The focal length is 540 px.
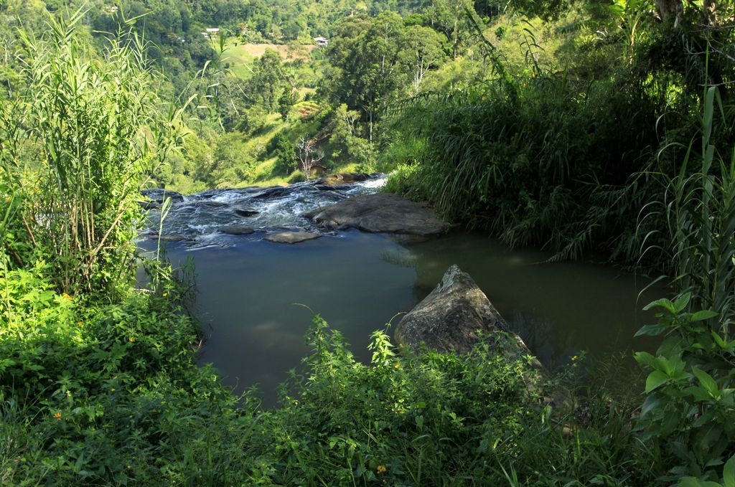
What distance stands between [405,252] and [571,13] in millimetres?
21023

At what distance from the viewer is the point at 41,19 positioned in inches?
168

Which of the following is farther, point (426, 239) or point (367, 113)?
point (367, 113)

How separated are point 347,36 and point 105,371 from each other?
35.7m

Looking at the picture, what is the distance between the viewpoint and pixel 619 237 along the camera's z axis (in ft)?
19.2

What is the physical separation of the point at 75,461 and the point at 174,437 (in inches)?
15.8

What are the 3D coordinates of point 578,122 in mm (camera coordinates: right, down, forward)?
(2476, -1421, 6348)

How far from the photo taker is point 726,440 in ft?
5.55

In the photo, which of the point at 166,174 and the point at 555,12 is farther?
the point at 166,174

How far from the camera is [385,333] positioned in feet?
14.8

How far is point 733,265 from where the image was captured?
2238 mm

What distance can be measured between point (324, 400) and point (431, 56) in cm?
3360

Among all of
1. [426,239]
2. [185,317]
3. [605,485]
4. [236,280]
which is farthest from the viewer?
[426,239]

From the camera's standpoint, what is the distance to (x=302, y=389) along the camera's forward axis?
113 inches

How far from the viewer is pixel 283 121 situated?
45.5 meters

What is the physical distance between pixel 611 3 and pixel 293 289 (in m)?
10.4

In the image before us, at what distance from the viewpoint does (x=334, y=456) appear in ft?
7.70

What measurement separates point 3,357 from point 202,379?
105cm

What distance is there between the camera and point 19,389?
2881mm

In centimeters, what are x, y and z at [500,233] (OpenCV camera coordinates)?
(168, -13, 683)

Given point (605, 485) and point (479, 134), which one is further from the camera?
point (479, 134)

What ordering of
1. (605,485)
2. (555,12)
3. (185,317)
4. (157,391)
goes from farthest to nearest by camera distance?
(555,12) > (185,317) > (157,391) > (605,485)

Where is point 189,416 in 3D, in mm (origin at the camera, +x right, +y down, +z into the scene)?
(-832, 807, 2527)
